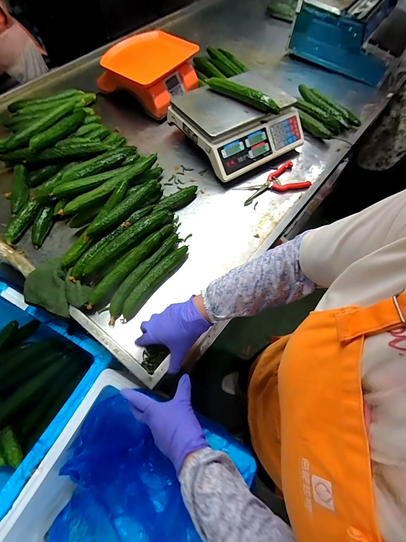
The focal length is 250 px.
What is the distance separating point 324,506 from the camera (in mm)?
187

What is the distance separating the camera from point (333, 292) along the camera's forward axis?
294 millimetres

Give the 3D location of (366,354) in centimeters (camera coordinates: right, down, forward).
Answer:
(14.0, 7.1, 20.4)

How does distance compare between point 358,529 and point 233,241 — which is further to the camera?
point 233,241

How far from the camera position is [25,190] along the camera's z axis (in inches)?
27.49

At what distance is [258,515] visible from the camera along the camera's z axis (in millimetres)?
287

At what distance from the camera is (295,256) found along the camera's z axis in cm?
38.4

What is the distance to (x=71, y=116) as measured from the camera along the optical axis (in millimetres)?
761

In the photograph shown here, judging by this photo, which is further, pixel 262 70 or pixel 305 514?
pixel 262 70

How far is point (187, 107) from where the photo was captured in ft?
2.34

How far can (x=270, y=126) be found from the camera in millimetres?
751

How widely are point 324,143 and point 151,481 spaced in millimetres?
1097

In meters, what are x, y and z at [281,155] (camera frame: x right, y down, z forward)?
(0.247, -0.362, 0.789)

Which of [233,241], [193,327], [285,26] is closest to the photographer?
[193,327]

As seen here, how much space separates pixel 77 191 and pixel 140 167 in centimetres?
16.8

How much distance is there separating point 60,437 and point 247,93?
0.97 meters

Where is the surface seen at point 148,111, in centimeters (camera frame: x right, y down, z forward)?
(-18.7, -55.2, 88.2)

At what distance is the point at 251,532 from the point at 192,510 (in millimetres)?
79

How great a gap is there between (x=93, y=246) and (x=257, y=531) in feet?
1.86

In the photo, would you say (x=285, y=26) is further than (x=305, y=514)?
Yes

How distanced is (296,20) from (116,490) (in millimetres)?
1582

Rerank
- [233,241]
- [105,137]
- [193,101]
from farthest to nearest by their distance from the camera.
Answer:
[105,137], [193,101], [233,241]

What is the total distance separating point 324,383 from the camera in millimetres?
226
